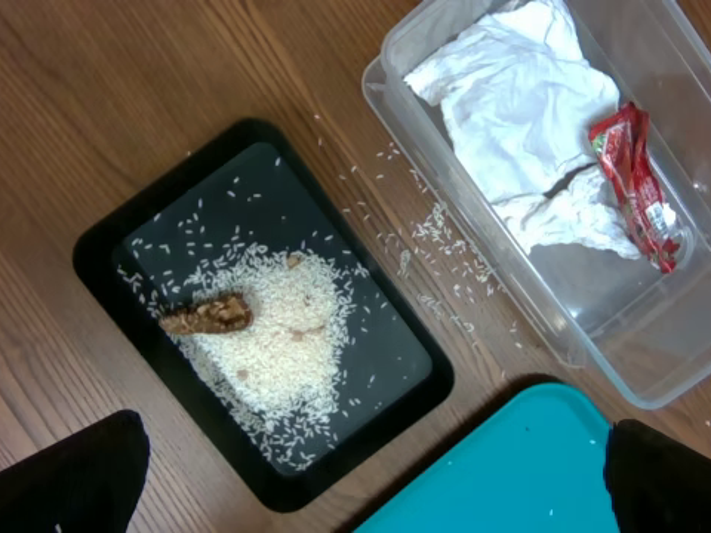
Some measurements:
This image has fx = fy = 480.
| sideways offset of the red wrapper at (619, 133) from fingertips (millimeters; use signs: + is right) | +190 |
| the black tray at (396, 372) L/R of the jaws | right |
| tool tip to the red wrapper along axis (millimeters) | 319 |
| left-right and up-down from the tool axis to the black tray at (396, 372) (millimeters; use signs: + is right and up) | [+13, -191] |
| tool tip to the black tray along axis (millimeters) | 264 |
